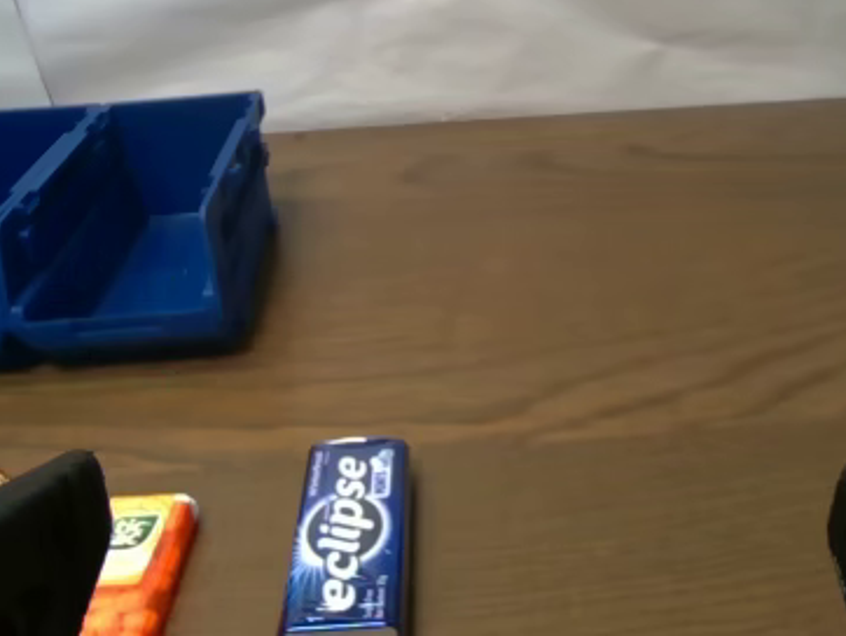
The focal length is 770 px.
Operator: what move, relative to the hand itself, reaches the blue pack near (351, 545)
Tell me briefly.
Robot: Head 43 millimeters left, 143 millimeters down and 100 millimeters forward.
